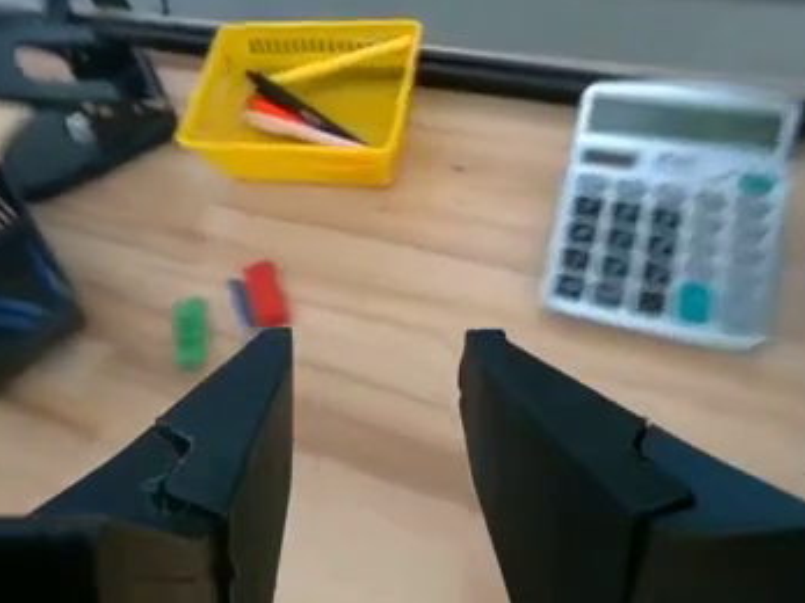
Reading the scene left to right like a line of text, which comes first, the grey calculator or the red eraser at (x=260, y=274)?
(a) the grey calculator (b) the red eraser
b
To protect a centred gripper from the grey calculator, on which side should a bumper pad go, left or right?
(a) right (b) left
a
